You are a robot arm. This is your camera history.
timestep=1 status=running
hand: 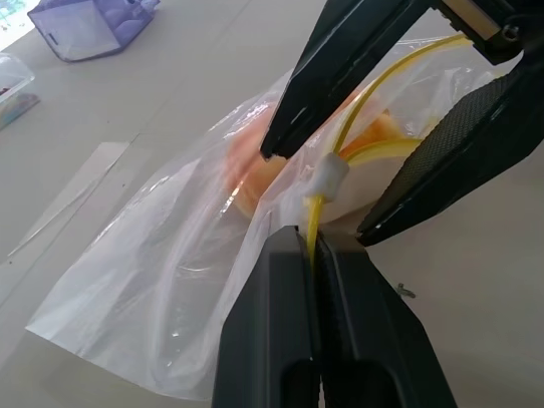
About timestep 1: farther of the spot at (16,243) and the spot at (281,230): the spot at (16,243)
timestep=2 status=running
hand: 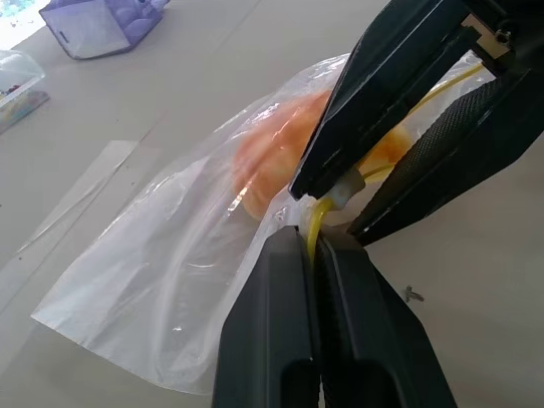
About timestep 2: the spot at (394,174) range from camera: 3.9 inches
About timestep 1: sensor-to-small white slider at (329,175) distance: 3.7 inches
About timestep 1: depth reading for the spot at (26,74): 17.5 inches
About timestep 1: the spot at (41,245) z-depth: 10.1 inches
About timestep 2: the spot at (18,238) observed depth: 10.8 inches
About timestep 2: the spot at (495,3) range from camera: 3.2 inches
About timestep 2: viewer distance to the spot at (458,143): 3.5 inches
